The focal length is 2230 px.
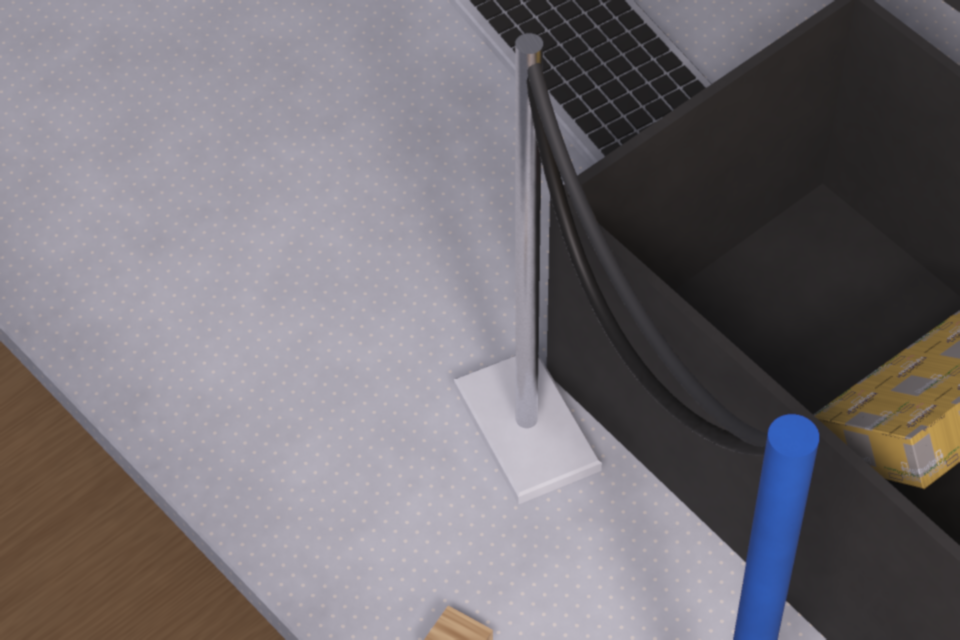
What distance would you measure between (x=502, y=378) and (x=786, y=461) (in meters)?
0.561

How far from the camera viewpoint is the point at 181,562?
2.375 m

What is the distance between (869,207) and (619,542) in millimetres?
362

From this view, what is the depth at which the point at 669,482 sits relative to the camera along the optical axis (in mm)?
1644

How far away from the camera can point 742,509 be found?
1.570m

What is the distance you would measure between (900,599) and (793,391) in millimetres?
277

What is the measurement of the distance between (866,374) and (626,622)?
0.284 meters

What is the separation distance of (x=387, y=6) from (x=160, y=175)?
0.858ft

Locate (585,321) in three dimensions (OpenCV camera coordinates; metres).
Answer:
(0.076, 0.001, 1.604)

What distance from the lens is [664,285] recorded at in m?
1.488

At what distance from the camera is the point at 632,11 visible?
1.909 metres

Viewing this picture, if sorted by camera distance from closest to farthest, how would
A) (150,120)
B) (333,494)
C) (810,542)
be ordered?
(810,542), (333,494), (150,120)

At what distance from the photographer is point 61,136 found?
1.858 meters

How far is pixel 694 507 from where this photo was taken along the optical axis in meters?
1.633

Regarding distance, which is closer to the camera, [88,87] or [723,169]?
[723,169]

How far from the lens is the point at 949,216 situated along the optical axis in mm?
1697

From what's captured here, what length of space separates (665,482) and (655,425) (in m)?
0.062

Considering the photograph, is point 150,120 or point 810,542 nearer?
point 810,542

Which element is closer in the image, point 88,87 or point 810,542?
point 810,542

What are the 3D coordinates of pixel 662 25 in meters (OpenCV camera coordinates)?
(0.157, -0.254, 1.922)

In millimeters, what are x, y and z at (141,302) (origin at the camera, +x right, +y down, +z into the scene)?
(-267, -14, 1758)

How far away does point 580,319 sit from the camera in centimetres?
160.9

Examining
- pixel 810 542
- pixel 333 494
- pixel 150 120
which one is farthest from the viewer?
pixel 150 120
